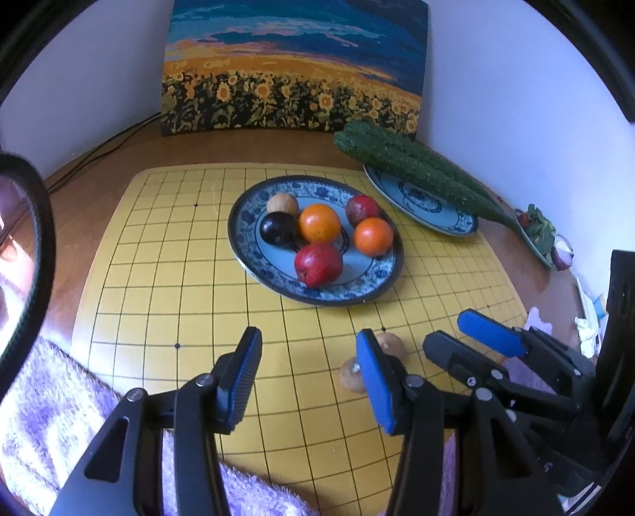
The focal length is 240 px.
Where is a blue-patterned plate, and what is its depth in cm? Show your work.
Pixel: (364, 278)
Opposite edges: (230, 213), (401, 268)
Size in the image = √((401 - 230)² + (268 - 213)²) = 180 px
Physical size ≈ 14.4 cm
Depth = focal length × physical size / size in the image = 240 × 14.4 / 180 = 19.2 cm
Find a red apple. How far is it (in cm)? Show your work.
Pixel: (318, 264)
Opposite edges: (296, 272), (340, 255)
Size in the image = √((340 - 296)² + (272 - 255)²) = 47 px
Physical size ≈ 3.1 cm
Depth = focal length × physical size / size in the image = 240 × 3.1 / 47 = 15.8 cm
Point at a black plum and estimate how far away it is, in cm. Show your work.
Pixel: (278, 226)
Opposite edges: (259, 229), (298, 229)
Size in the image = 298 - 259 = 39 px
Physical size ≈ 2.8 cm
Depth = focal length × physical size / size in the image = 240 × 2.8 / 39 = 17.2 cm
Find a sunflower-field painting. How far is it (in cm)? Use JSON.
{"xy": [320, 65], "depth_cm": 29.8}
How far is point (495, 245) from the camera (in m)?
0.284
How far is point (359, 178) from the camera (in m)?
0.290
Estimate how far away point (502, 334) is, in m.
0.123
